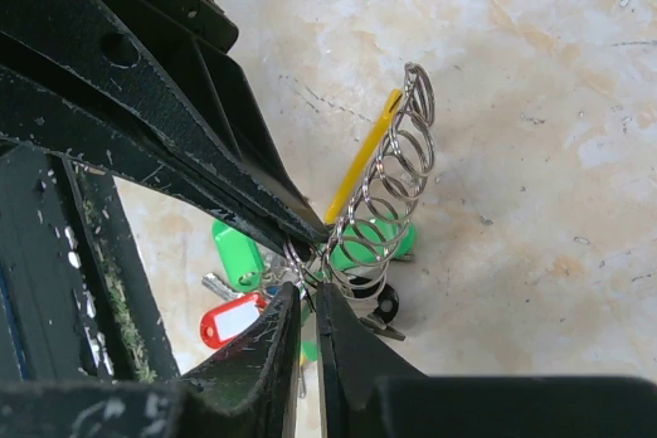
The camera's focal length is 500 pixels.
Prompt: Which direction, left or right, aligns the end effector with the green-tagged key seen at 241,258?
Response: left

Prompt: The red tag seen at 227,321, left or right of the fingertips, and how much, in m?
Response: left 0.049 metres

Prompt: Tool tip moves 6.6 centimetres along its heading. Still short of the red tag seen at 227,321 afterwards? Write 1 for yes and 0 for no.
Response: 0

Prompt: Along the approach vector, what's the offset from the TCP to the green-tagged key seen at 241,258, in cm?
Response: about 8.1 centimetres

